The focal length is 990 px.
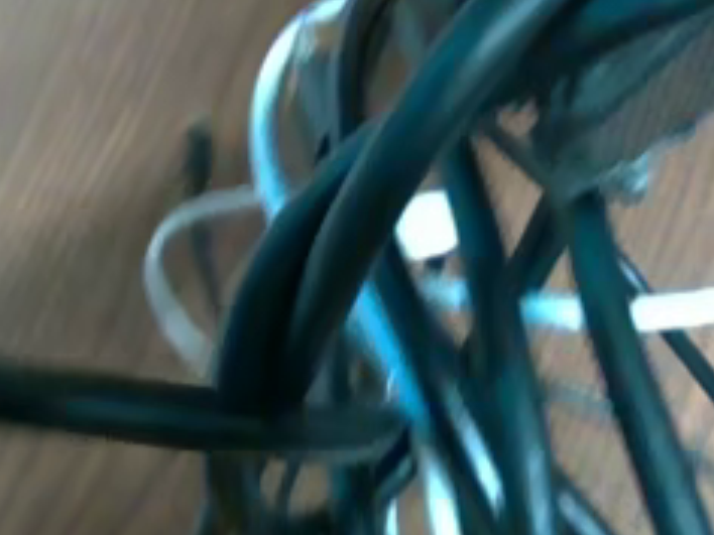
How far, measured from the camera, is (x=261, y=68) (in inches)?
16.22

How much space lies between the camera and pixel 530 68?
7.4 cm

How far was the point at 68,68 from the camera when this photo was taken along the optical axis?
17.02 inches

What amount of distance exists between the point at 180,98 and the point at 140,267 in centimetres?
7.5

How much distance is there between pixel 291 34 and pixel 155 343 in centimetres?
14.0

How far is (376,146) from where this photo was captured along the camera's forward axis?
0.073 meters

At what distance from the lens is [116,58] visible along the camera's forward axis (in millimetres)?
429

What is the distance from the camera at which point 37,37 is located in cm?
44.3

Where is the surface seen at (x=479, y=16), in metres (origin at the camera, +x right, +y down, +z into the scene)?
(0.009, -0.017, 0.071)

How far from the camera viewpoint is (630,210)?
356 millimetres

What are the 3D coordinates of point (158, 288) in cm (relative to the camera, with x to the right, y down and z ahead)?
(-7.7, 0.9, 38.2)

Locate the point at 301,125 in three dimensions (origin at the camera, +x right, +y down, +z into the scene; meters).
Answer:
(-0.022, -0.055, 0.397)

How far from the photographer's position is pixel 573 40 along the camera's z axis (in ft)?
0.234

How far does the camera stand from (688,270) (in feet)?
1.126

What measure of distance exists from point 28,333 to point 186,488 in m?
0.094
